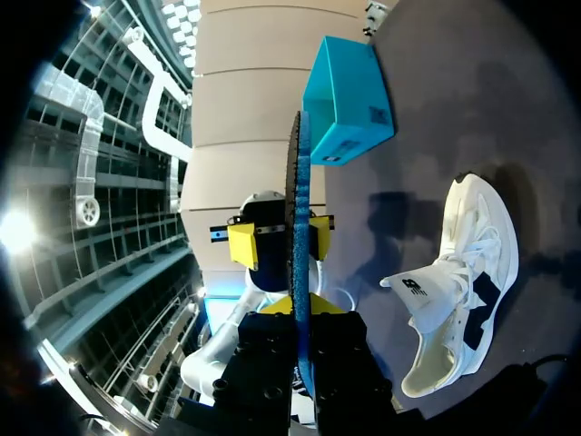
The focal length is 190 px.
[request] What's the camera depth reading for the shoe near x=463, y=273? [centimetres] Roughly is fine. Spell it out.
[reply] thirteen centimetres
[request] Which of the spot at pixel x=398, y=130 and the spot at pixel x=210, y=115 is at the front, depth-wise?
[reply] the spot at pixel x=398, y=130
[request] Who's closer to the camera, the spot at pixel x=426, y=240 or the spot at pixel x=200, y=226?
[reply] the spot at pixel x=426, y=240
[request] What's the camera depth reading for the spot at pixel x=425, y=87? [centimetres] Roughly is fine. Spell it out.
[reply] twenty-three centimetres
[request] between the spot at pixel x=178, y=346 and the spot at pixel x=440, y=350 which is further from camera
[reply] the spot at pixel x=178, y=346
